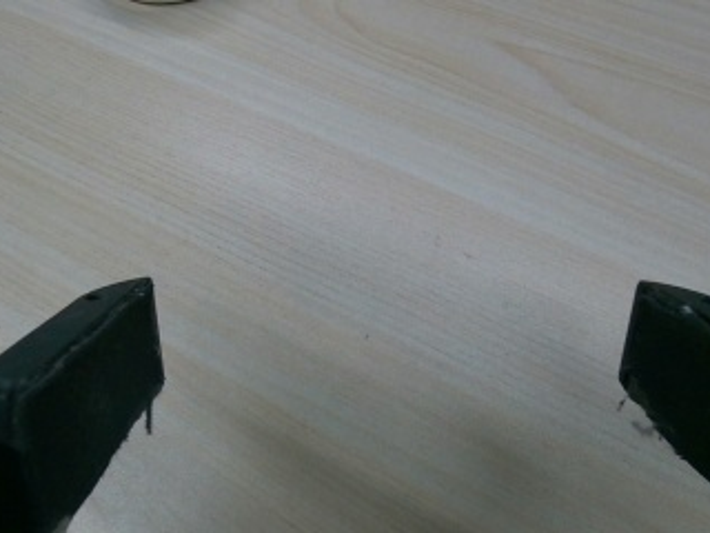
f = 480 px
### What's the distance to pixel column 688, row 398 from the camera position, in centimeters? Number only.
8

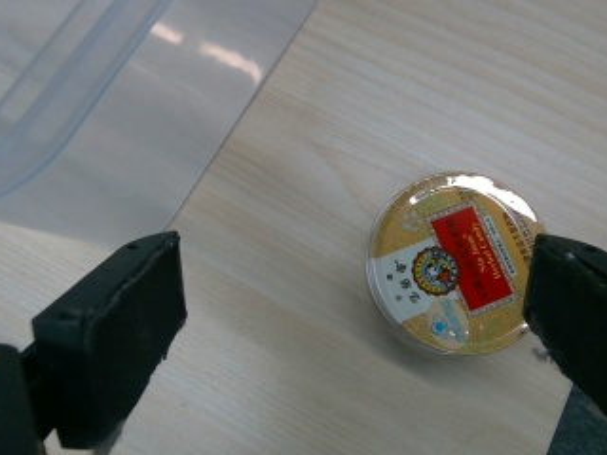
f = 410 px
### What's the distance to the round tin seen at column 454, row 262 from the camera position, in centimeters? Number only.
15

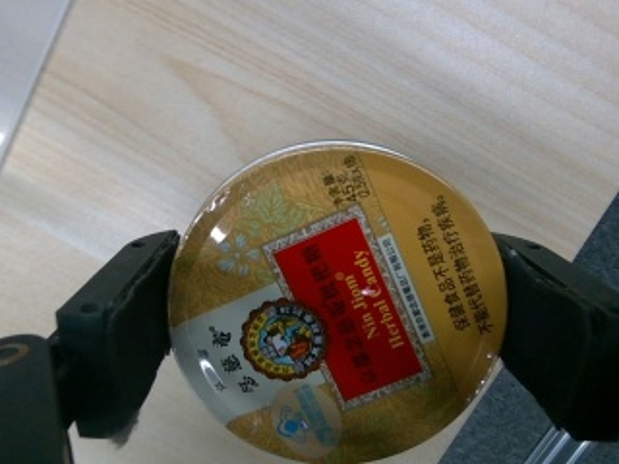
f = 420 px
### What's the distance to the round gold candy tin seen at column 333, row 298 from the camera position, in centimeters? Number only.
7

